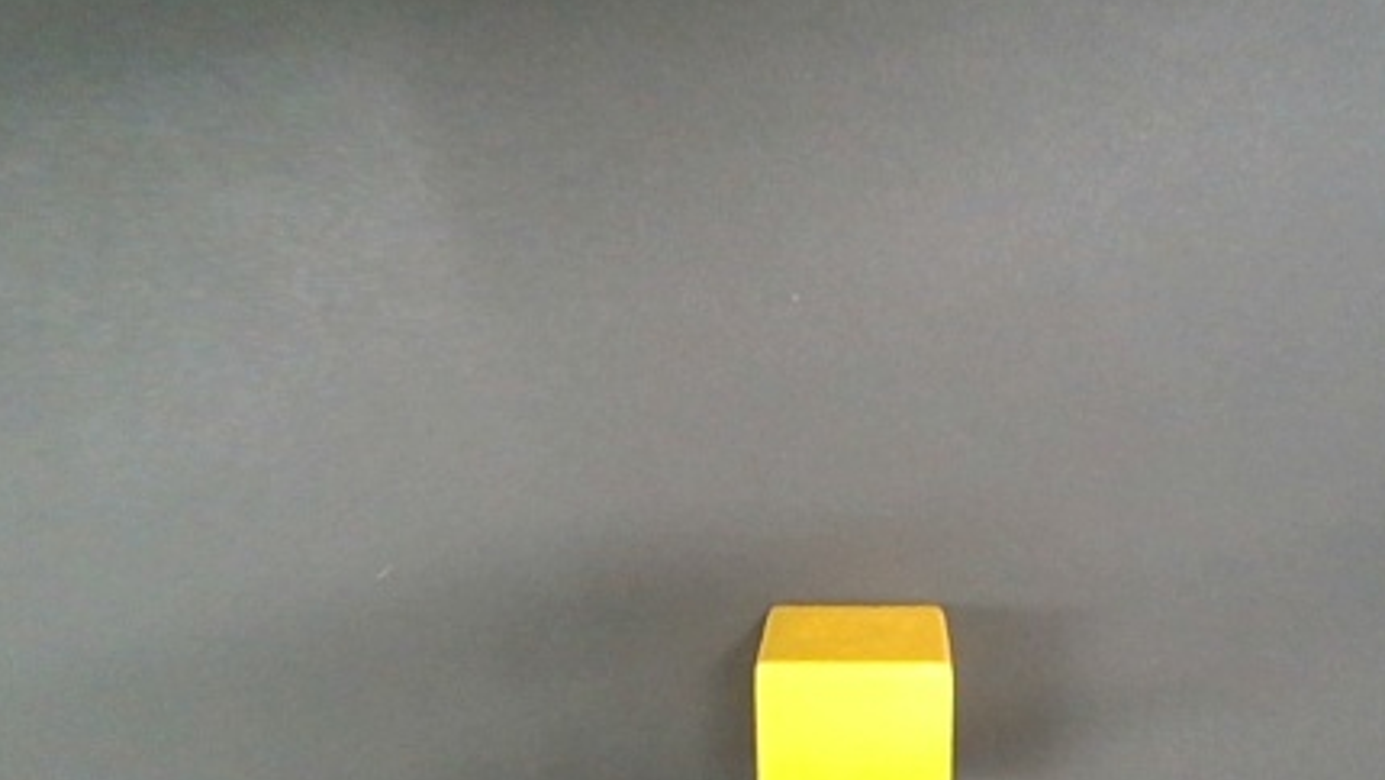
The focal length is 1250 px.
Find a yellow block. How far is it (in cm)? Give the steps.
Pixel: (851, 675)
Endpoints: (758, 725), (951, 725)
Size in the image = 951 - 758 = 193 px
Real size ≈ 4.9 cm
Distance from the camera = focal length * real size / size in the image = 1250 * 4.9 / 193 = 31.7 cm
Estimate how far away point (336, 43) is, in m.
0.33
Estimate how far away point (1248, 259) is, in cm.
34.1
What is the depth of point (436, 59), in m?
0.33
